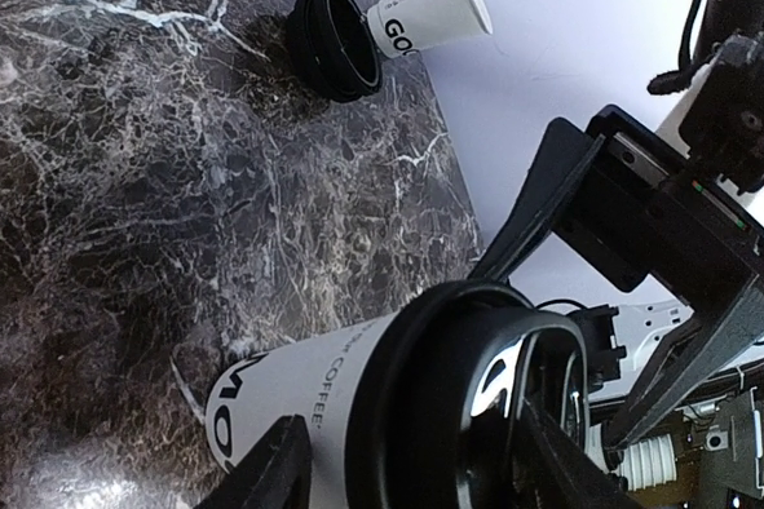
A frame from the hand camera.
How far must the end effector travel sideways and vertically to aim directly at the white paper cup at (437, 10) (cm)? Reply in plain English. -> The planar move that aligns the end effector with the white paper cup at (437, 10) is 3 cm to the right and 9 cm up.
find the forward offset of the white paper cup at (437, 10) from the fingertips along the approach axis
(in cm) Reply in plain English. -> The gripper's remaining advance to be level with the white paper cup at (437, 10) is 37 cm.
